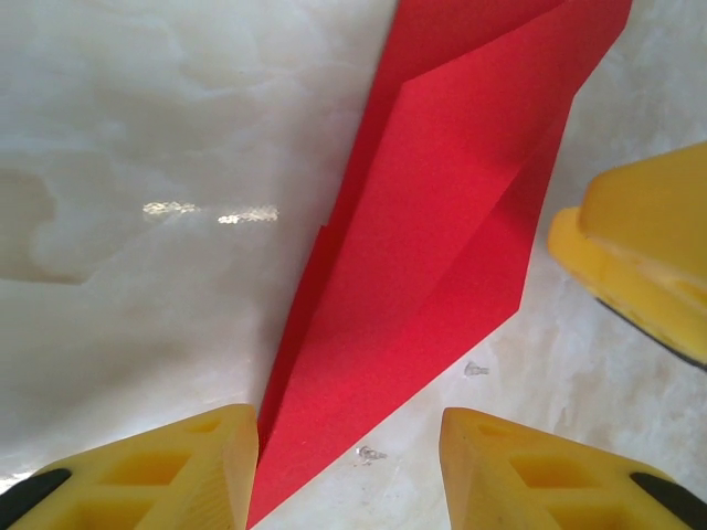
Compare the depth of the spot at pixel (94, 84) and the spot at pixel (700, 241). Which is farther?
A: the spot at pixel (700, 241)
B: the spot at pixel (94, 84)
B
Depth reading at the spot at pixel (323, 440)?
A: 0.13 m
B: 0.06 m
A
Where along the depth axis is the spot at pixel (21, 457), counting from the camera?
A: 0.04 m
B: 0.10 m
C: 0.07 m
D: 0.14 m
B
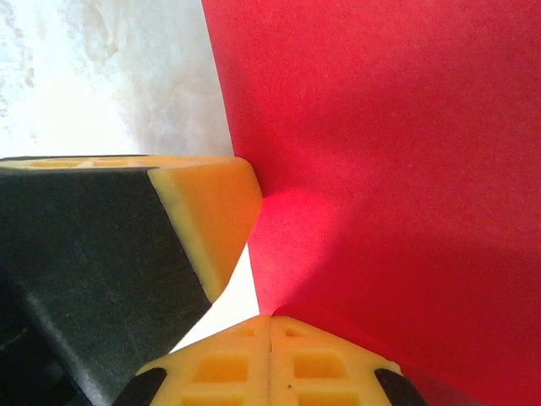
Compare the depth of the spot at pixel (339, 152) and the spot at pixel (12, 72). Which is farther?
A: the spot at pixel (12, 72)
B: the spot at pixel (339, 152)
A
Depth reading at the spot at pixel (286, 249)?
A: 0.21 m
B: 0.15 m
C: 0.30 m
D: 0.10 m
D
Where along the depth axis is the spot at pixel (447, 264), counting from the camera?
A: 0.16 m
B: 0.07 m
B
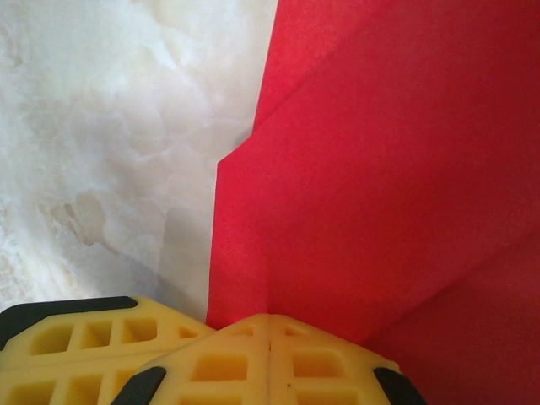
Compare the depth of the spot at pixel (269, 81) and the spot at pixel (120, 97). Which is farther?
A: the spot at pixel (120, 97)
B: the spot at pixel (269, 81)
A
Depth reading at the spot at pixel (227, 209)?
A: 0.30 m
B: 0.05 m
C: 0.09 m
D: 0.16 m
C
Where along the depth axis is the spot at pixel (254, 153), counting from the camera?
A: 0.11 m
B: 0.16 m
C: 0.08 m
C
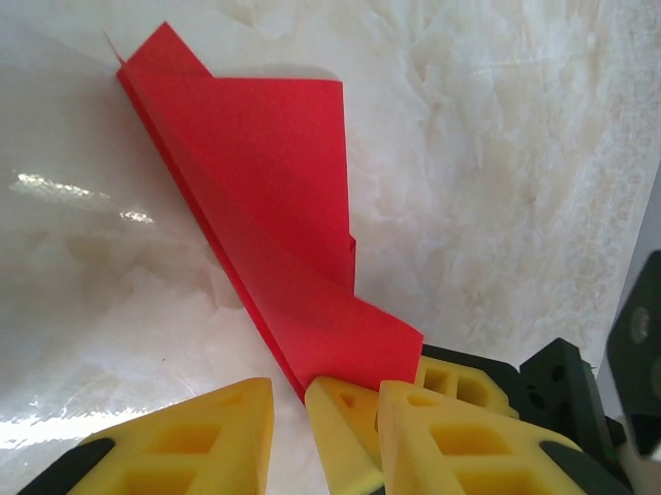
Compare the depth of the spot at pixel (511, 447) and the spot at pixel (308, 194). Which is farther?
A: the spot at pixel (308, 194)
B: the spot at pixel (511, 447)
A
Depth reading at the spot at pixel (309, 251)?
A: 0.10 m
B: 0.07 m
C: 0.15 m
D: 0.21 m
C
Where along the depth axis is the spot at pixel (580, 419), counting from the camera?
A: 0.03 m
B: 0.12 m
C: 0.21 m
D: 0.06 m
B
